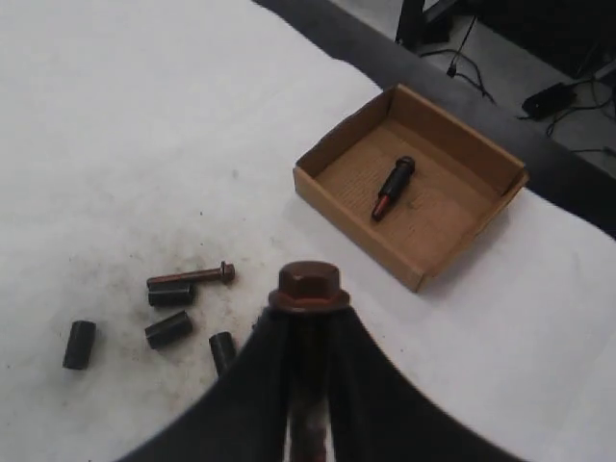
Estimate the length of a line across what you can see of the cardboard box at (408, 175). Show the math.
Physical size ≈ 15.9 cm
Endpoints: (353, 240), (457, 119)
Apparent size = √((457 - 353)² + (240 - 119)²) = 160 px
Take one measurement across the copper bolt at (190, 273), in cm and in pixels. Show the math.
Physical size ≈ 6.2 cm
Endpoints: (163, 275), (234, 271)
Apparent size = √((234 - 163)² + (275 - 271)²) = 71 px
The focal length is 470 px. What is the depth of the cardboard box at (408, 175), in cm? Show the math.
Distance = focal length · physical size / apparent size = 470 · 15.9 / 160 = 46.7 cm
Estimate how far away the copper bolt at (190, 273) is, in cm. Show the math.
Distance = focal length · physical size / apparent size = 470 · 6.2 / 71 = 41.0 cm
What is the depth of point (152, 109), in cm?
51.9
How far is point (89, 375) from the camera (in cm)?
37.3
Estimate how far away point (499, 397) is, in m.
0.372
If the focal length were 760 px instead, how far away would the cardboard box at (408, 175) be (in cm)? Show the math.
Distance = focal length · physical size / apparent size = 760 · 15.9 / 160 = 75.5 cm
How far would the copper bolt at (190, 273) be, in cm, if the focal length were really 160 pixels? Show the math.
Distance = focal length · physical size / apparent size = 160 · 6.2 / 71 = 14.0 cm
